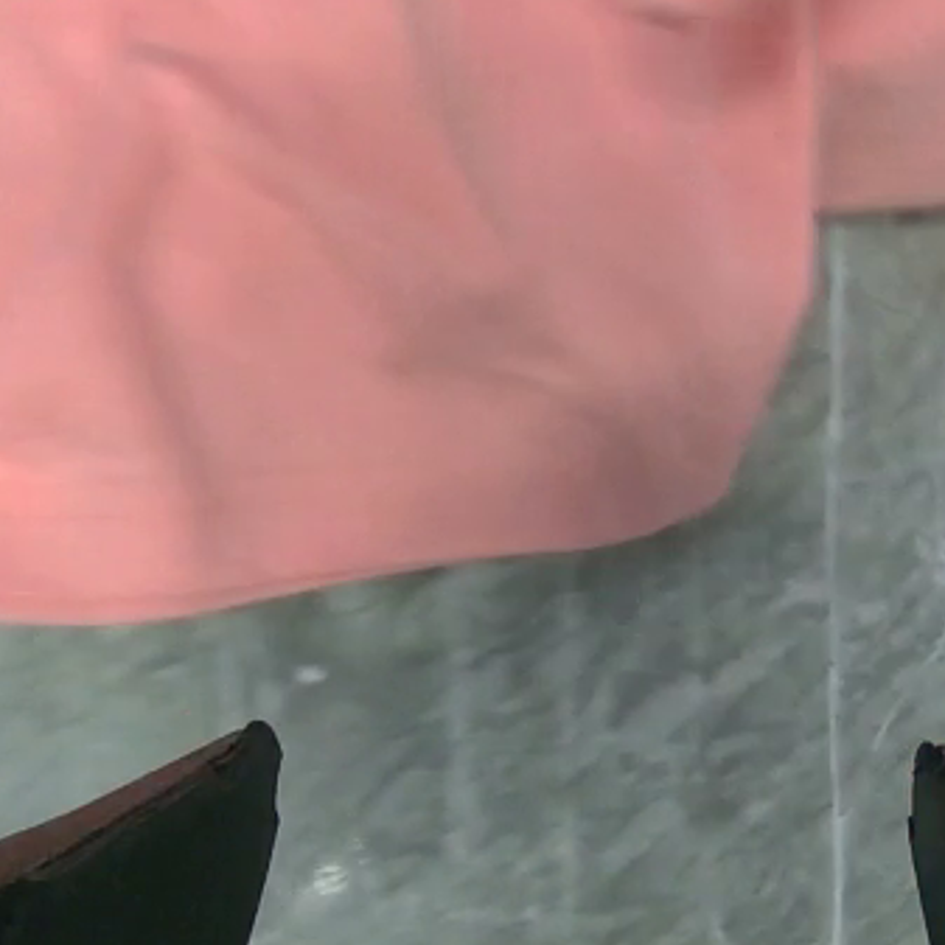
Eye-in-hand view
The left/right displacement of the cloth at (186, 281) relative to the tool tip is 9.5 centimetres to the left.
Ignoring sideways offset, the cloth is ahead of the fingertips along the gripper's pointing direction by 13.1 centimetres.
